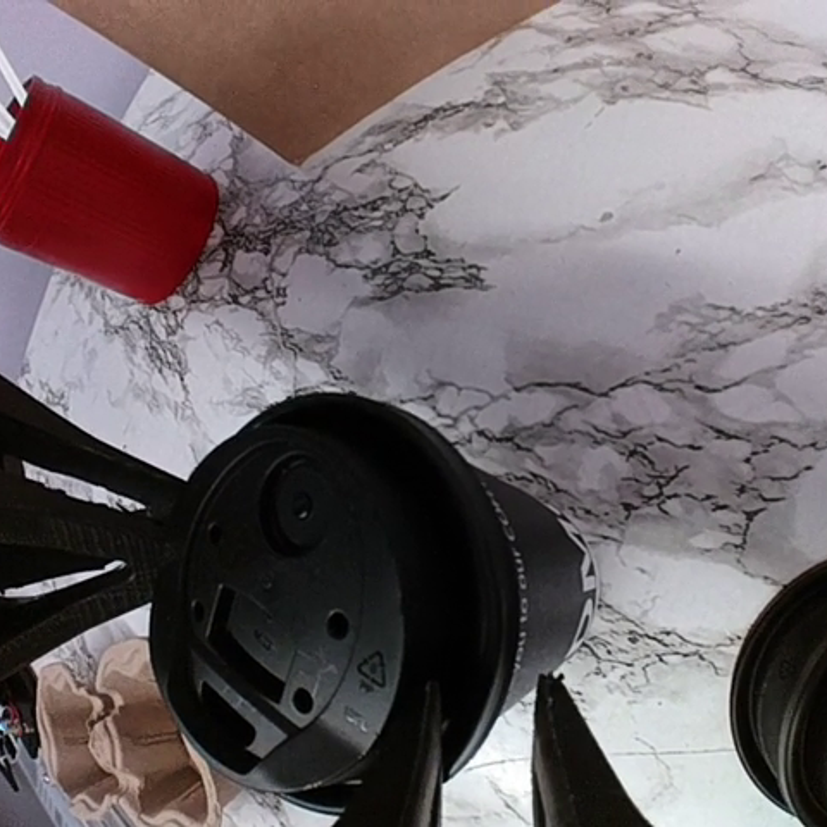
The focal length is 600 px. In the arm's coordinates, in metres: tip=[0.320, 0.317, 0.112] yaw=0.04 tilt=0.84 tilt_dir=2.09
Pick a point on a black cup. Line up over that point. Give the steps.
Black cup: at (362, 567)
Where the gripper would land: (489, 708)
Offset right in the picture ≈ -0.015 m
Offset up in the picture ≈ 0.026 m
Picture right, in the arm's axes = (cos(yaw), sin(yaw)) = (cos(0.04), sin(0.04)) = (0.999, 0.040)
Picture up, in the arm's axes = (-sin(yaw), cos(yaw)) = (-0.040, 0.999)
Move = offset right * picture right + offset up * picture up = -0.015 * (0.999, 0.040) + 0.026 * (-0.040, 0.999) = (-0.016, 0.025) m
Goal = tip + move = (0.320, 0.317) + (-0.016, 0.025) = (0.304, 0.342) m
Length of the move = sqrt((-0.016)^2 + 0.025^2) = 0.030 m
Already lined up (within 0.02 m)? 0.030 >= 0.02, so no
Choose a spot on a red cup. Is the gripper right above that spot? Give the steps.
Red cup: at (83, 197)
Where the gripper would land: (489, 708)
Offset right in the picture ≈ -0.266 m
Offset up in the picture ≈ 0.223 m
Picture right, in the arm's axes = (cos(yaw), sin(yaw)) = (cos(0.04), sin(0.04)) = (0.999, 0.040)
Picture up, in the arm's axes = (-sin(yaw), cos(yaw)) = (-0.040, 0.999)
Move = offset right * picture right + offset up * picture up = -0.266 * (0.999, 0.040) + 0.223 * (-0.040, 0.999) = (-0.275, 0.212) m
Goal = tip + move = (0.320, 0.317) + (-0.275, 0.212) = (0.045, 0.529) m
Length of the move = sqrt((-0.275)^2 + 0.212^2) = 0.347 m
Lined up (within 0.02 m)? 0.347 >= 0.02, so no
